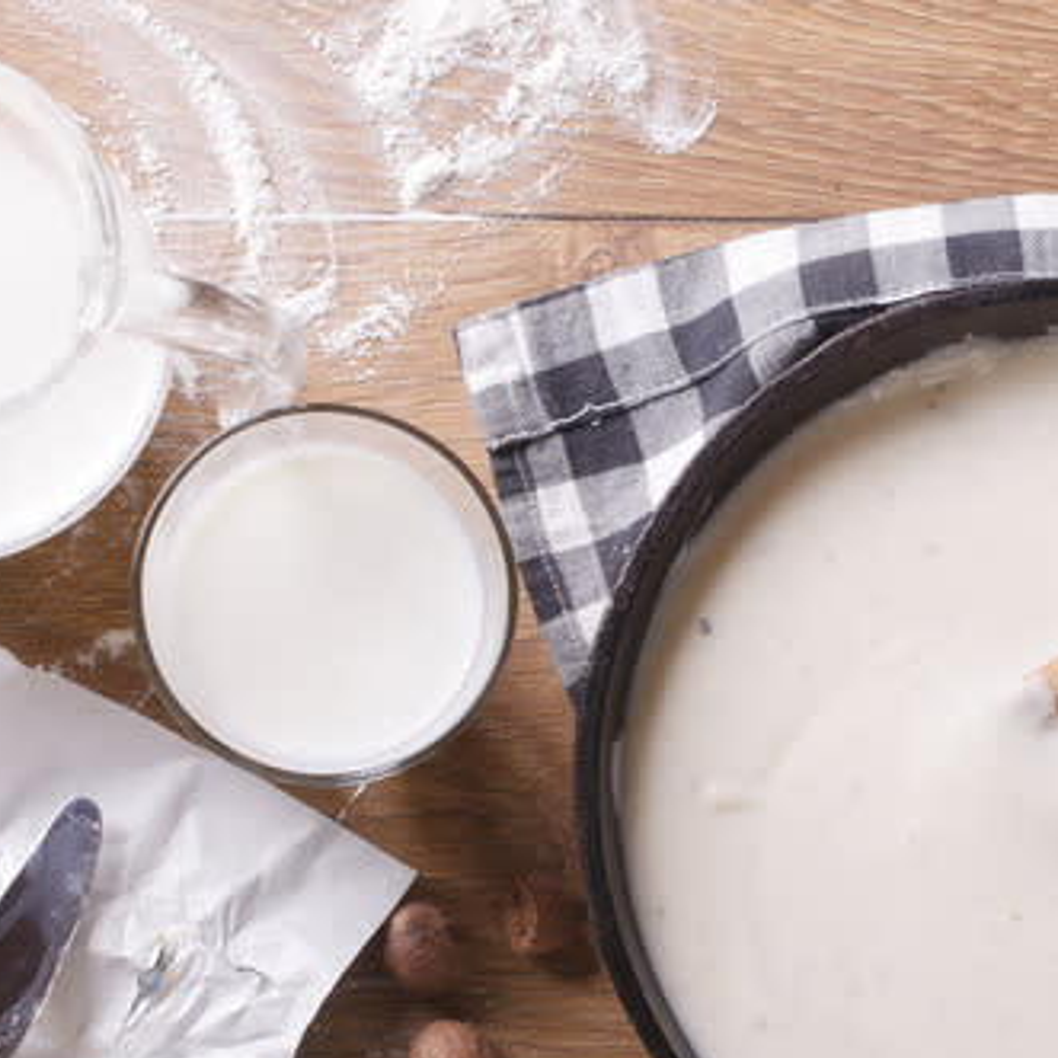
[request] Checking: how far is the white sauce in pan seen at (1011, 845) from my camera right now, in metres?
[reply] 0.545 metres.
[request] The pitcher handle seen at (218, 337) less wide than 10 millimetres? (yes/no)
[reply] No.
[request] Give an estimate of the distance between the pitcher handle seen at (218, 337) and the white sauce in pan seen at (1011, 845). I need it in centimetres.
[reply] 23.1 centimetres.
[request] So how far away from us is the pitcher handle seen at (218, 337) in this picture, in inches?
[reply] 22.5 inches.
